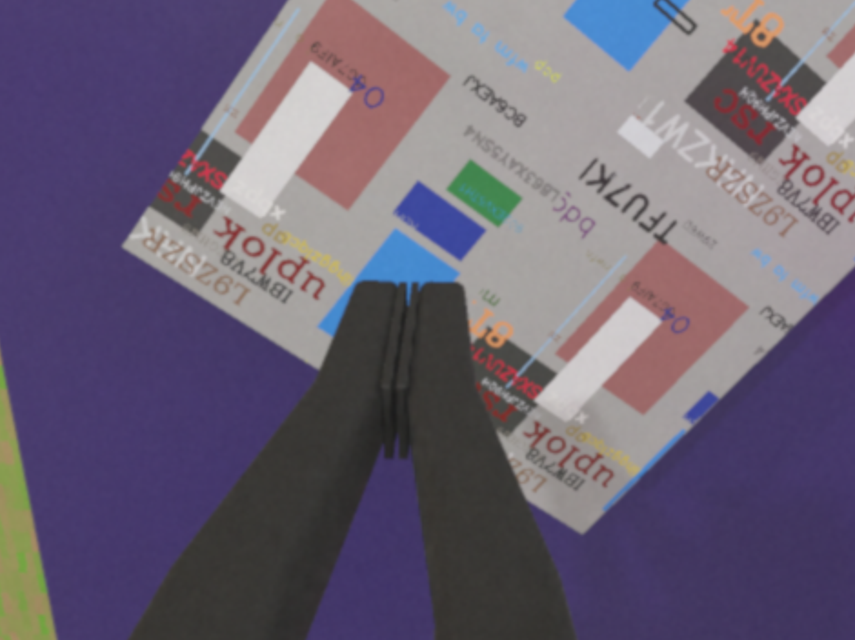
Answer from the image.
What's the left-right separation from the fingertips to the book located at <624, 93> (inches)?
right: 1.9
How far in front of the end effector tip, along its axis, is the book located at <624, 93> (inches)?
3.6
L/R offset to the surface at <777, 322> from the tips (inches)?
right: 3.9
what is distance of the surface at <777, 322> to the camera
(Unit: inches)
9.1
